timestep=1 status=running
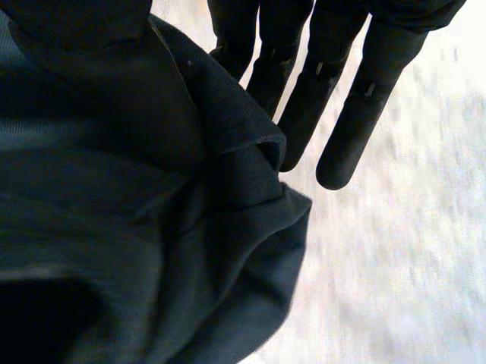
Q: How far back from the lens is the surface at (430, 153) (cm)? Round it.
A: 47 cm
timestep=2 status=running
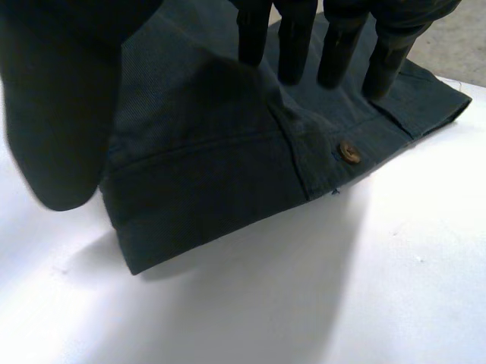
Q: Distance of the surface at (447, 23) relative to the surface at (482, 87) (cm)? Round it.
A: 14 cm
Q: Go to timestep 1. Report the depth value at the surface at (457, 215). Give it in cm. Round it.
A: 44 cm
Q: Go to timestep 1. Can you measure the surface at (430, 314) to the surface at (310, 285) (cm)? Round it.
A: 17 cm
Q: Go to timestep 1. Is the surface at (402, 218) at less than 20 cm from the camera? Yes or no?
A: no
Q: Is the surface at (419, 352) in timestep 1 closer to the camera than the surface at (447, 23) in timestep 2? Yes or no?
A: yes
